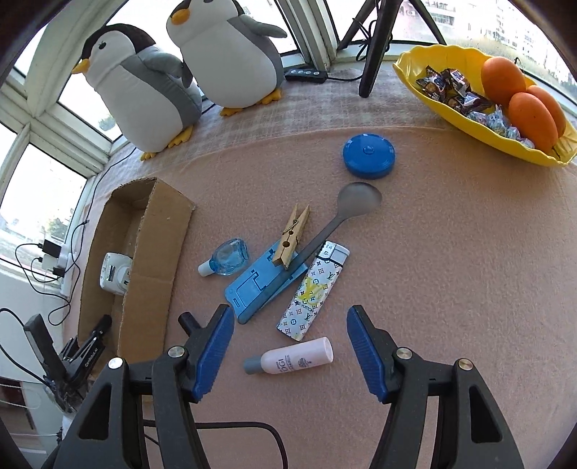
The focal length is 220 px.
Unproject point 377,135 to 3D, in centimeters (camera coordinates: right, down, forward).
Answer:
(8.6, -11.1, 18.4)

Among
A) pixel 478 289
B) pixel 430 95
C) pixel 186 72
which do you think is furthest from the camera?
pixel 186 72

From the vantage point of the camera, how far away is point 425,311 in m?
0.14

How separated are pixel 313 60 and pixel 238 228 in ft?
0.96

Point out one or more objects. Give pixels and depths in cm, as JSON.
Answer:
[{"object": "desk", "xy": [450, 252], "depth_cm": 14.5}]

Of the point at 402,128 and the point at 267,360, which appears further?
the point at 402,128

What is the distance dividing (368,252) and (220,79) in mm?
289

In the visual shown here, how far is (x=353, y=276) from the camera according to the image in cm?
16.9

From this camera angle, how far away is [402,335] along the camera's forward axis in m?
0.14

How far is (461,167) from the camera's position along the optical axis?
0.16 meters

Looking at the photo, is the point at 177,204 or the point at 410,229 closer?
the point at 410,229

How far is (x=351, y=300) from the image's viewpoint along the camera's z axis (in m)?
0.17

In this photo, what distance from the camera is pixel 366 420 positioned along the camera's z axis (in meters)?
0.13

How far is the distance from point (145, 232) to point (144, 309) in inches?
3.05

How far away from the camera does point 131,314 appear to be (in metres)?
0.17

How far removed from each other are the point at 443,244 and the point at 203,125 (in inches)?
15.25

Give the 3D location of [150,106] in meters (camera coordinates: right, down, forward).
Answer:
(-0.226, -0.235, 0.252)

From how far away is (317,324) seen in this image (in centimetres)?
16.8
